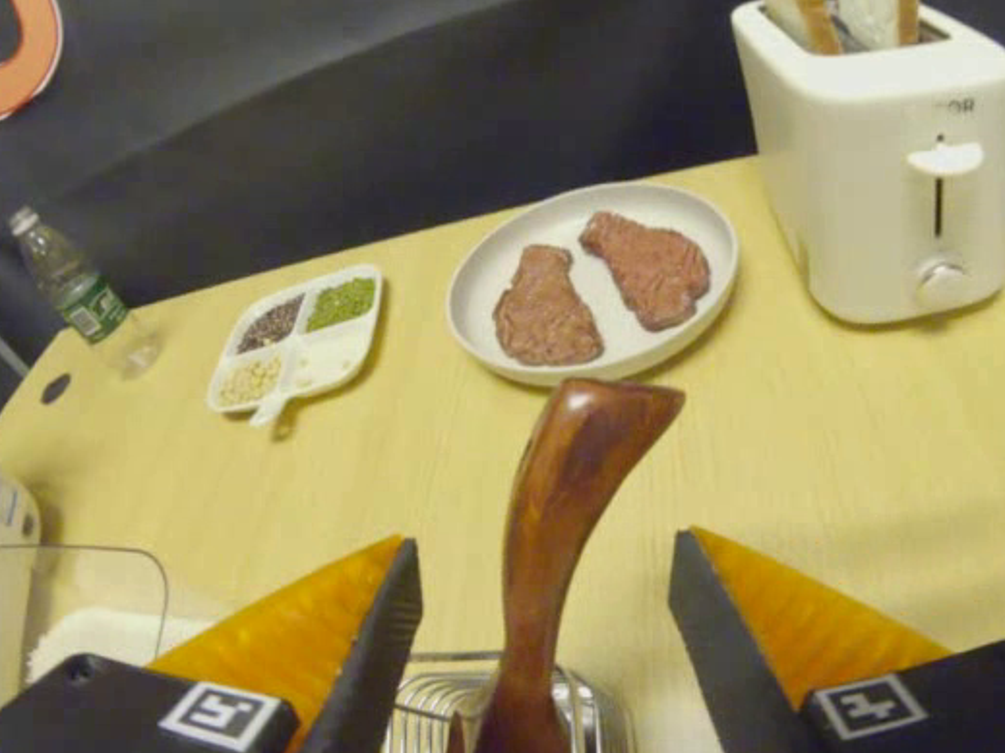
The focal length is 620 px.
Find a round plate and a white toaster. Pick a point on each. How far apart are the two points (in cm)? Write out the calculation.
Round plate: at (550, 225), depth ~ 47.9 cm
White toaster: at (885, 128), depth ~ 22.8 cm
Offset in the image plane ~ 13.9 cm
Depth offset = 47.9 - 22.8 = 25.1 cm
Distance = sqrt(offset in the image plane**2 + depth offset**2) = sqrt(13.9**2 + 25.1**2) = 28.7 cm
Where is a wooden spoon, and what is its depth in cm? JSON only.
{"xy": [506, 752], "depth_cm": 11.6}
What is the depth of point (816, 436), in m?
0.274
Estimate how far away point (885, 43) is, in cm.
27.8
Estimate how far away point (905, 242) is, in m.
0.263
